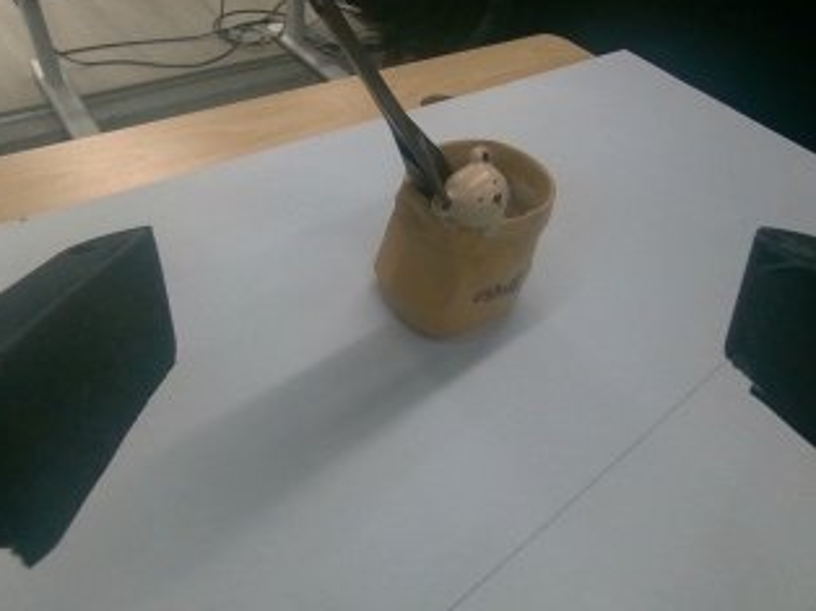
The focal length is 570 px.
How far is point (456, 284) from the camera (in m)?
0.27
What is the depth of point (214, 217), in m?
0.34
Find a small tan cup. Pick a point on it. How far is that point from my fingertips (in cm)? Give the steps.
Where the fingertips would meet: at (438, 274), depth ≈ 10.8 cm
Small tan cup: at (461, 253), depth ≈ 25.9 cm
Ahead = object depth − fingertip depth = 25.9 − 10.8 = 15.1 cm
Right of the fingertips ≈ 1.7 cm
Down from the fingertips ≈ -1.6 cm
Total distance = √(ahead² + right² + down²) = √(15.1² + 1.7² + (-1.6)²) = 15.3 cm
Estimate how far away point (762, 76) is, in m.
1.09
